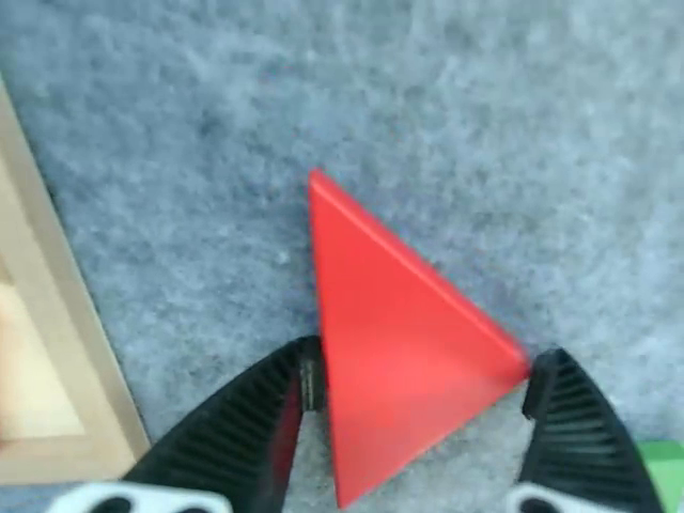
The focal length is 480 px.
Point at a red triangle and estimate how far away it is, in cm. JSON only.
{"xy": [417, 360], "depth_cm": 10.6}
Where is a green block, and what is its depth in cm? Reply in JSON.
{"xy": [664, 456], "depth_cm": 12.2}
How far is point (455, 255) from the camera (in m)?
0.105
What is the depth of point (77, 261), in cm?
10.8
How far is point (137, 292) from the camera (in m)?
0.111
